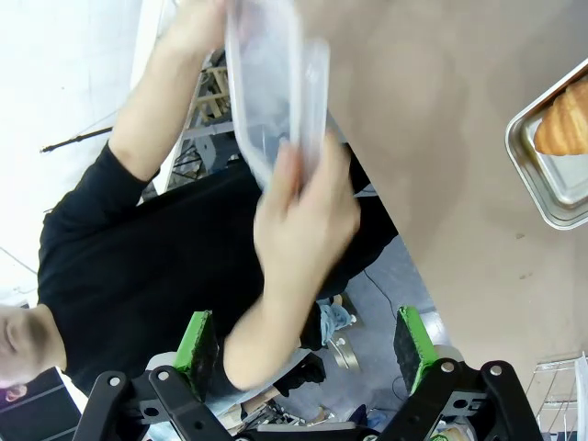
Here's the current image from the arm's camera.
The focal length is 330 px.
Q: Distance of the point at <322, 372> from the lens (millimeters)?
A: 2666 mm
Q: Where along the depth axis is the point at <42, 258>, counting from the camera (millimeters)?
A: 434 mm
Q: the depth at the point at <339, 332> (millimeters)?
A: 2333 mm
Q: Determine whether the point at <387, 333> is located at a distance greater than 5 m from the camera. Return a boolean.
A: False
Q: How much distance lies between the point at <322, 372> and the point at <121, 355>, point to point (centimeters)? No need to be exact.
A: 254 cm
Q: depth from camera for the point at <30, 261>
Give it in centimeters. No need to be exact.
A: 256 cm
